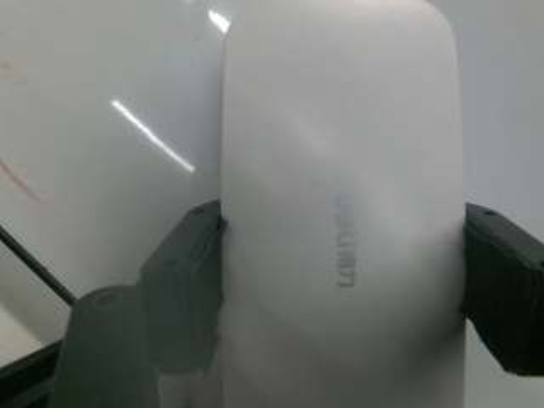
The board seen at 73,102 is how far from the camera? (in meters) Its depth is about 0.12 m.
Out of the eraser seen at 340,204 and the spot at pixel 133,152, which is closer in? The eraser seen at 340,204 is in front.
Estimate depth: the spot at pixel 541,199. (in meters) About 0.12 m.
Can you tell how far the spot at pixel 174,162 is from the camera? (in meters) It's about 0.12 m away.
Tell me how far into the scene the spot at pixel 386,289 sits, measured from the camera. (in meters) The spot at pixel 386,289 sits about 0.08 m away.
Which lies at a shorter distance from the camera: the spot at pixel 407,140 or the spot at pixel 94,221? the spot at pixel 407,140
